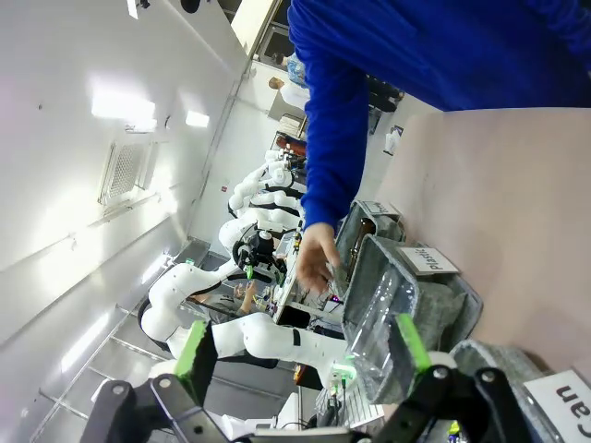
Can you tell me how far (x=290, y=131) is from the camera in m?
5.378

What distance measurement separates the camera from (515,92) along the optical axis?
482mm

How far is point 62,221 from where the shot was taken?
206.9cm

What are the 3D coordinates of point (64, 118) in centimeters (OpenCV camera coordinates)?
(-152.6, -73.2, 172.9)

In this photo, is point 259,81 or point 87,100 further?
point 259,81

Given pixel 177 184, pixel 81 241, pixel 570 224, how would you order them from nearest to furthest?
pixel 570 224
pixel 81 241
pixel 177 184

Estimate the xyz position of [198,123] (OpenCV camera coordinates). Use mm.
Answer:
(-1341, -1463, 4284)

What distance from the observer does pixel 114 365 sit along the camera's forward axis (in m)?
3.009

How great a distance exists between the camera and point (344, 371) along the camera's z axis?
991 millimetres

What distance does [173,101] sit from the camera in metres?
3.294

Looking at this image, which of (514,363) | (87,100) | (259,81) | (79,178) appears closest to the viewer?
(514,363)

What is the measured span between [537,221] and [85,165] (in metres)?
2.682

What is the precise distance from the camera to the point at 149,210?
372.4cm

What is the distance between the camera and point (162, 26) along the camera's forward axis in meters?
2.380

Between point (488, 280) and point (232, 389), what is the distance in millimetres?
3894

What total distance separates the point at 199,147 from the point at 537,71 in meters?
4.777

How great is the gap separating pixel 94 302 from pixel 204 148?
291.3cm

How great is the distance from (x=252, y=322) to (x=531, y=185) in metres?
0.828

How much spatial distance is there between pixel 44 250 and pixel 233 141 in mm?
4054

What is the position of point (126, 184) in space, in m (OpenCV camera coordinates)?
(-1.606, -0.429, 2.850)

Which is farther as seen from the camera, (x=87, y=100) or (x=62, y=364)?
(x=62, y=364)

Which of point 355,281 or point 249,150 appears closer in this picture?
point 355,281

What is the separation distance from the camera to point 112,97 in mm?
2175
